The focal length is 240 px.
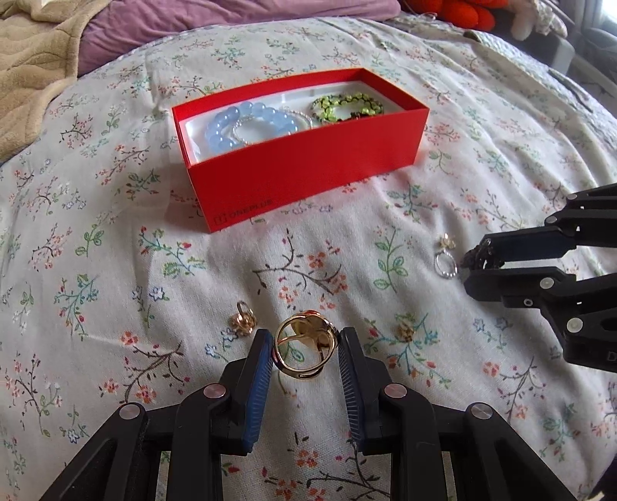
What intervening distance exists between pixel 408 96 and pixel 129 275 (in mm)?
246

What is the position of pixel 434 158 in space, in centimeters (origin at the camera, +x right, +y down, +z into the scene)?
(11.4, -9.2, 22.9)

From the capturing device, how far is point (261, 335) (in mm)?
110

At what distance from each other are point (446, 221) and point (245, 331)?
0.16 metres

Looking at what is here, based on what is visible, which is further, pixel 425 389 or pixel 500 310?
pixel 500 310

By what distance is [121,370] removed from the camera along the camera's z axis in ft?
0.41

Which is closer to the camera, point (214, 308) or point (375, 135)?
point (214, 308)

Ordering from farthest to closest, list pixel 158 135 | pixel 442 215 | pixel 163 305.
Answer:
pixel 158 135 → pixel 442 215 → pixel 163 305

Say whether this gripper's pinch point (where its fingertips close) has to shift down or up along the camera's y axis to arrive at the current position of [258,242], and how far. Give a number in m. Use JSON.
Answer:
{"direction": "up", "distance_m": 0.045}

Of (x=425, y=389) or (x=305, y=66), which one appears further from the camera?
(x=305, y=66)

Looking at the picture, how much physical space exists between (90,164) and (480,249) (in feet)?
1.13

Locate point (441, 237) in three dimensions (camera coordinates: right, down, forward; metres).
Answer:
(0.092, -0.015, 0.182)

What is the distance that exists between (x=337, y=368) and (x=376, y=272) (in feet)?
0.21

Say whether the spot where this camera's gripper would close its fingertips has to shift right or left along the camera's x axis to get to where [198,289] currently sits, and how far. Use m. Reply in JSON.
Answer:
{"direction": "left", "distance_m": 0.064}

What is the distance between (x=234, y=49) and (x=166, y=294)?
1.161 ft

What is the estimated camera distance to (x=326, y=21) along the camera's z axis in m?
0.40

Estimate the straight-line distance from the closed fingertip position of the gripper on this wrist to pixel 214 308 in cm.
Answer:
5.8

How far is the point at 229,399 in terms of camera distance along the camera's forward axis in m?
0.07

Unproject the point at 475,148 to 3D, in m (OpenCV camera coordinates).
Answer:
(0.172, -0.115, 0.240)

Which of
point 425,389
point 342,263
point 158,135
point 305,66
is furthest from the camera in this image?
point 305,66

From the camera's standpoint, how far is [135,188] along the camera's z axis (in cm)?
19.8

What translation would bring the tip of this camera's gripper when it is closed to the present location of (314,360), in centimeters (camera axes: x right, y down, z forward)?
(0.3, 1.8, 1.0)

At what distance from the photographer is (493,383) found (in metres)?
0.13

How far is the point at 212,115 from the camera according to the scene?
0.641 ft

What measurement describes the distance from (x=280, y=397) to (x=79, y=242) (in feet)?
0.62

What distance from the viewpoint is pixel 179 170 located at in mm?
214

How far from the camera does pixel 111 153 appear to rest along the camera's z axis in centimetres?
22.3
